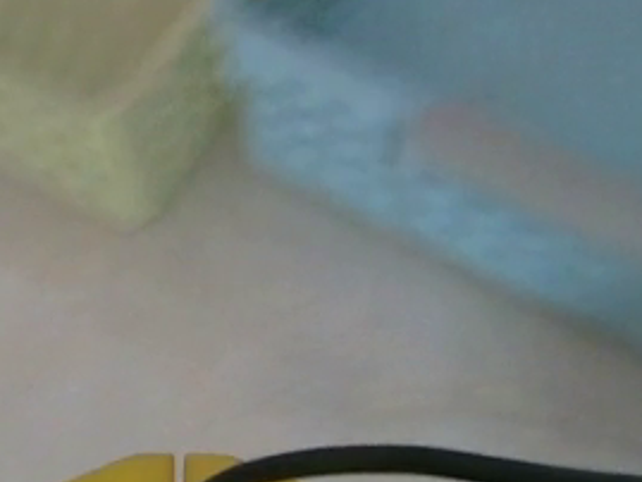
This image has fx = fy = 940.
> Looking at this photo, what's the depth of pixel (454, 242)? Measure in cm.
Close to 29.2 cm.
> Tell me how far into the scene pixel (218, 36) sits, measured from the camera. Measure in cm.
It's about 25.3 cm away.
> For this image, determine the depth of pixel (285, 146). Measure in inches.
11.7 in from the camera.
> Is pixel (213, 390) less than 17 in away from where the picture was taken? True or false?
true
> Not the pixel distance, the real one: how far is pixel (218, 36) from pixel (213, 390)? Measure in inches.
Somewhere around 4.2 in.
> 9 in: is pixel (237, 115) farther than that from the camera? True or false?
true
